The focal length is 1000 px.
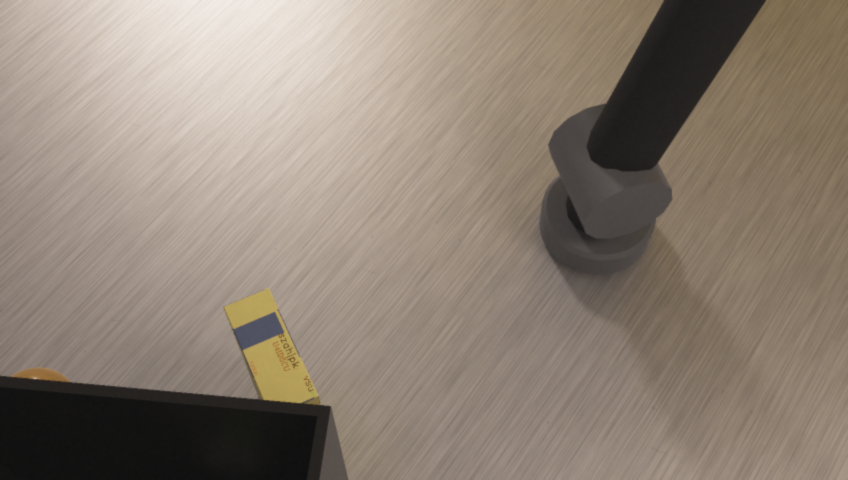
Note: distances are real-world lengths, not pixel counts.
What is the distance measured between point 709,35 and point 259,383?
0.42m

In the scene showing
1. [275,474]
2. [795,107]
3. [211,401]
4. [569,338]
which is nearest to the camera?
[211,401]

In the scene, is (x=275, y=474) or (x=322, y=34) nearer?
(x=275, y=474)

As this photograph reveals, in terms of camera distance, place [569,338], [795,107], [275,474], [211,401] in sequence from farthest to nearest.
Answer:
[795,107], [569,338], [275,474], [211,401]

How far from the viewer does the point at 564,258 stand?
959 mm

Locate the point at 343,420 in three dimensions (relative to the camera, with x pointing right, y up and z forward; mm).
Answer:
(-72, -161, 890)

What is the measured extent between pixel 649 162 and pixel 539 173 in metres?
0.19

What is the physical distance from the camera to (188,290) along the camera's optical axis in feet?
3.15

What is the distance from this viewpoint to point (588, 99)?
1.08 metres

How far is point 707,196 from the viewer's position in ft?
3.32

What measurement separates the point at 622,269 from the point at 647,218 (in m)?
0.07

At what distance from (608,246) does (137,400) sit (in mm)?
468

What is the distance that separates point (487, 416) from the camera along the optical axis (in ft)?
2.92

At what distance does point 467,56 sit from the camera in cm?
111.0

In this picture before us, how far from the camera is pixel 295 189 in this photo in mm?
1020

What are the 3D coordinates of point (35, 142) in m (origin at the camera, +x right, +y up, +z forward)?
(-0.411, 0.103, 1.054)

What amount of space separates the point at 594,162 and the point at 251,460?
0.38 meters

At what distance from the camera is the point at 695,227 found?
39.04 inches

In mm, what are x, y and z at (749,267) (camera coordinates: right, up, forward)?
(316, -27, 967)

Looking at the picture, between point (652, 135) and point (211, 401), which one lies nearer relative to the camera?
point (211, 401)

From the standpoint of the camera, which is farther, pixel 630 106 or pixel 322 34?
pixel 322 34

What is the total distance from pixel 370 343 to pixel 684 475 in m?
0.30

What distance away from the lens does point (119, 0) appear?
116.0 cm
